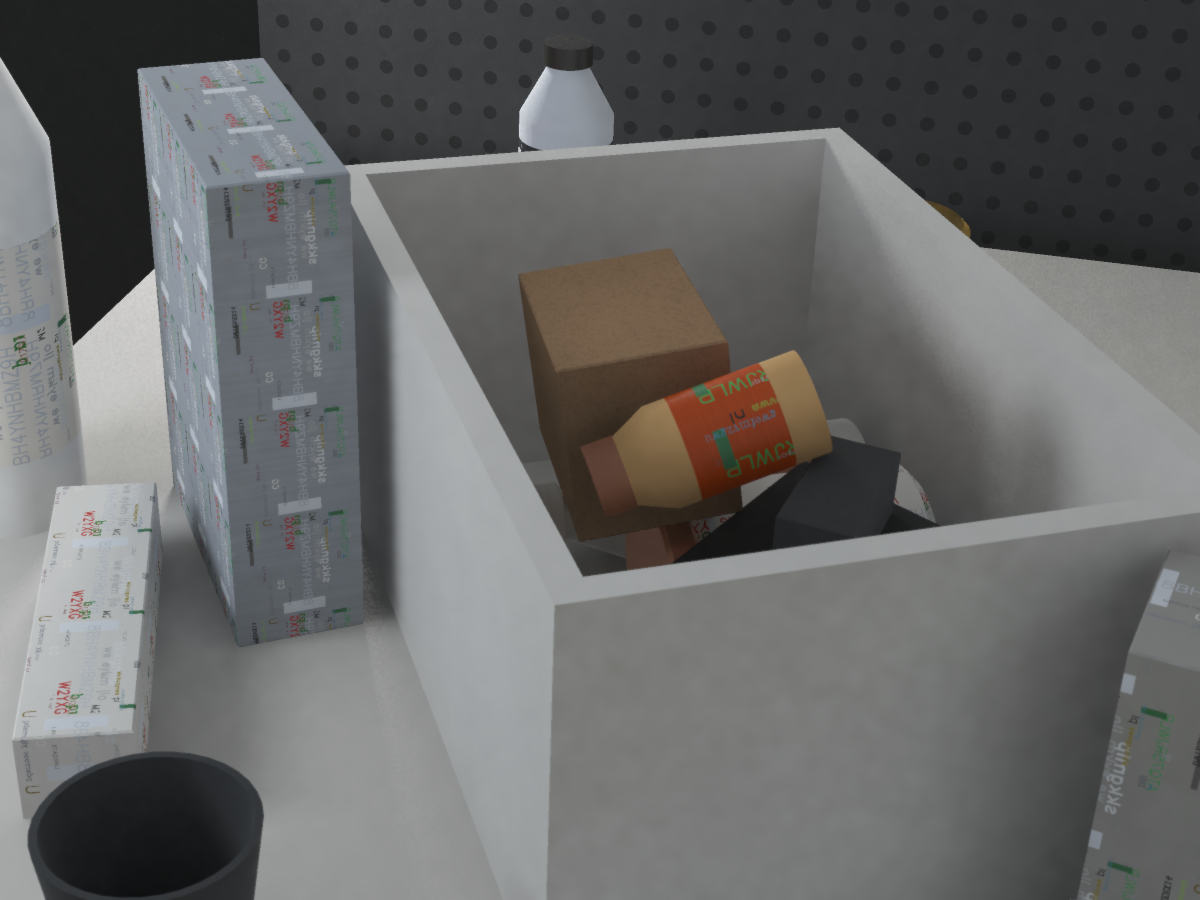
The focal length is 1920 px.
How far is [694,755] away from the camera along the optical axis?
2.098ft

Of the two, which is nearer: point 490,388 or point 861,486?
point 861,486

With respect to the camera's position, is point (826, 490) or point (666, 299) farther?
point (666, 299)

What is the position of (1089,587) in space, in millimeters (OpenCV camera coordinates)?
(167, 47, 656)

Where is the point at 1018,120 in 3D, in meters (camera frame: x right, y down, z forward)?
(0.276, -0.218, 1.267)

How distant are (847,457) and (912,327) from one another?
5.96 inches

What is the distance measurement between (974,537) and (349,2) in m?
0.828

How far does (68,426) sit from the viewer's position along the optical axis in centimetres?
92.6

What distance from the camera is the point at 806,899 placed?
689 millimetres

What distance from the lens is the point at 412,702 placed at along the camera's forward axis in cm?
82.6

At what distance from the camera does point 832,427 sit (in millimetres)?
930

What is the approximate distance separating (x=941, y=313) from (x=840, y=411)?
5.23 inches

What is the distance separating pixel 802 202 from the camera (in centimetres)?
97.7

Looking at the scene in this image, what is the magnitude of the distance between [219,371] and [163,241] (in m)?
0.117

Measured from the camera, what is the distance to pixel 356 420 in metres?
0.823

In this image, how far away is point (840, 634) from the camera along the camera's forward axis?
633mm

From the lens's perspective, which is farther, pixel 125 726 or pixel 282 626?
pixel 282 626

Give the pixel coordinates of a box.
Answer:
(257, 343)
